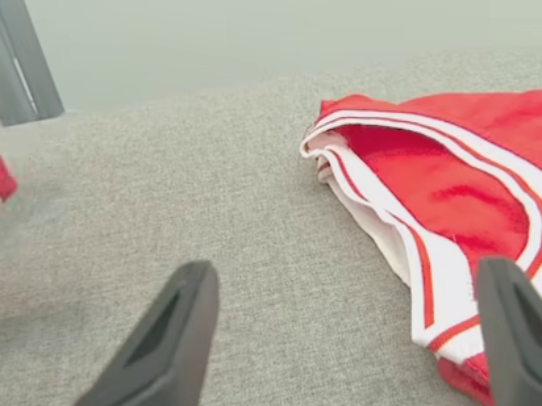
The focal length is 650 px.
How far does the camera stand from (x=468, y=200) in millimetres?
267

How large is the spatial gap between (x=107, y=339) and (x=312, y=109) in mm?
209

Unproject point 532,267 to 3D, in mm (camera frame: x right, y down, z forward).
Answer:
(90, 23, 217)

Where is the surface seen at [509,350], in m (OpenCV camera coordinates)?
(0.034, 0.021, 0.090)

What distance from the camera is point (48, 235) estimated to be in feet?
1.025

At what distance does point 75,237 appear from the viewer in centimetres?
30.8

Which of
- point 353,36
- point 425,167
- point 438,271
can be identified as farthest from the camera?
point 353,36

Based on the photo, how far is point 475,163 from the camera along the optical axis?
0.906ft

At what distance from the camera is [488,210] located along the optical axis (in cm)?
25.8

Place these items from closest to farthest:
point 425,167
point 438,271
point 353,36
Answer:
point 438,271, point 425,167, point 353,36

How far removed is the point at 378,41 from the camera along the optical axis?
75.7cm

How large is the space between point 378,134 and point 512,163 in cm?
6.6

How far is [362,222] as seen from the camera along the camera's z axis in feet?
0.943

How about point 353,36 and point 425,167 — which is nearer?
point 425,167

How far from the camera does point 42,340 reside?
255 millimetres

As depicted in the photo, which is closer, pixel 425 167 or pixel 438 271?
pixel 438 271

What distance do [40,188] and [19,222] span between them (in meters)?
0.033

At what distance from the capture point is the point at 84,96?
2.443 feet

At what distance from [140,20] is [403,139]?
0.482m

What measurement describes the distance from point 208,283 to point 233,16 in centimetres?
65.3

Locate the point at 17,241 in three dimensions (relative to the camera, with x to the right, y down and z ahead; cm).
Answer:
(-11.9, 1.8, 31.2)

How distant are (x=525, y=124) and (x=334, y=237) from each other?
10.4 centimetres
